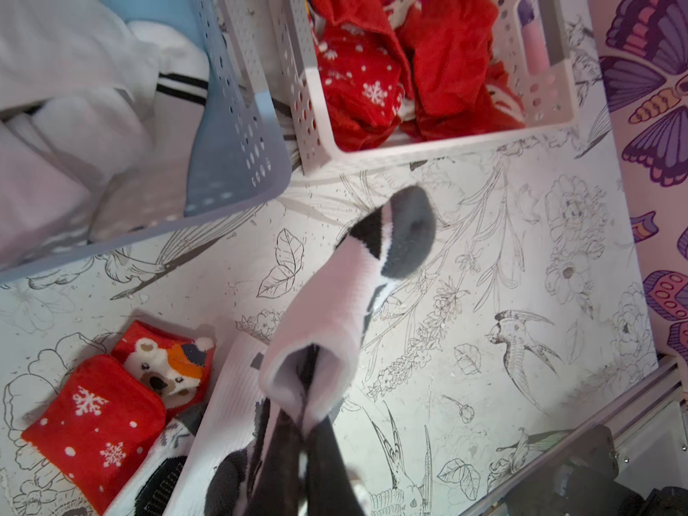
Suppose a toy car drives from the blue basket at 239,164 straight to the photo's right side. Does it have to cross the middle of the photo?
Answer:
yes
If this photo were flipped top to bottom, which half would the part of the white basket at 546,90 appear in, right or left?
Answer:
right
Swinging the camera to the left, is the blue basket at 239,164 lost from view later or earlier than the middle of the current shot?
Answer:
later
